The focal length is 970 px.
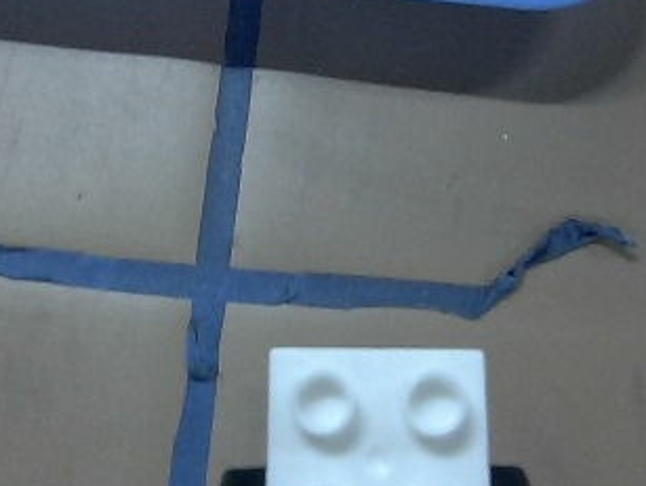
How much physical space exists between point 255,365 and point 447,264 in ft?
0.20

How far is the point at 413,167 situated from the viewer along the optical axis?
0.29m

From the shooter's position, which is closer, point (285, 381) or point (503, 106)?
point (285, 381)

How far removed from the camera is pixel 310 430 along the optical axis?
143mm

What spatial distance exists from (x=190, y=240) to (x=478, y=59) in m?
0.10

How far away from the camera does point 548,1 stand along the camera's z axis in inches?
10.46

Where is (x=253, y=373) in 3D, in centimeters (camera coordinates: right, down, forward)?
(-2.0, 3.6, 27.6)

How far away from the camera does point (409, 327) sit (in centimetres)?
27.8

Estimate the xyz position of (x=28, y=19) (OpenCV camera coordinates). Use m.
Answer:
(-0.094, -0.071, 0.305)

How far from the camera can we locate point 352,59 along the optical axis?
29.7 centimetres

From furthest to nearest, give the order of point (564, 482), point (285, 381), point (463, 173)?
point (463, 173)
point (564, 482)
point (285, 381)

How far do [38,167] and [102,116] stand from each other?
0.080 ft

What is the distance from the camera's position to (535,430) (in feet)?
0.89

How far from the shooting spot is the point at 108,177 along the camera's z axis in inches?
11.47

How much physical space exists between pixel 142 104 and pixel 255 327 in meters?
0.08

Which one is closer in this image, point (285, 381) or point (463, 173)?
point (285, 381)

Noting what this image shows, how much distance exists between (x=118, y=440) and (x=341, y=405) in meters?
0.14

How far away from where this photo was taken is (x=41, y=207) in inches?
11.42

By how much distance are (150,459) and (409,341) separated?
3.09 inches

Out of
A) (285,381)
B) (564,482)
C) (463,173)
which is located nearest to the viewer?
(285,381)

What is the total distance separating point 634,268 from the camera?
0.917ft

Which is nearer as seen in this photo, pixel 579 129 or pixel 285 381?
pixel 285 381

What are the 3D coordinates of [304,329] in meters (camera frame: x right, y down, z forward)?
(-0.005, 0.024, 0.279)
